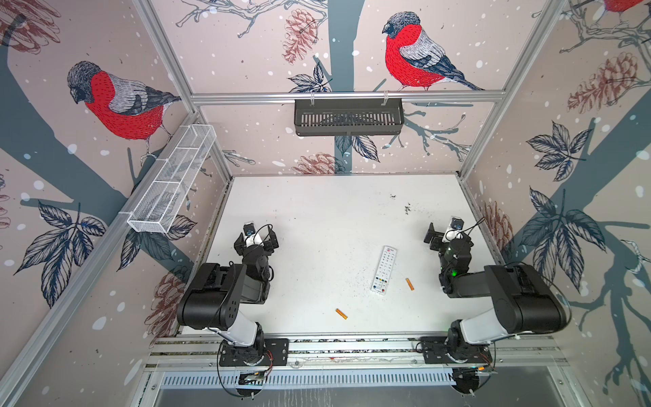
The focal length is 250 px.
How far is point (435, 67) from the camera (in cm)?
90.8
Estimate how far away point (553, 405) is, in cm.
68.3
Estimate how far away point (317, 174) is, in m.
1.295
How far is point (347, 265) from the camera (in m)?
0.934
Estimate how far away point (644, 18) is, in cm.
51.9
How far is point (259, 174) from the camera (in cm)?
128.3
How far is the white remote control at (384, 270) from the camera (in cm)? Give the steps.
Physical size ≈ 17.7 cm
Edges: (378, 293), (389, 247)
Size in pixels = √((389 - 378)² + (293 - 247)²) = 47 px
Depth = focal length × physical size / size in pixels = 250 × 17.7 / 47 = 94.1 cm
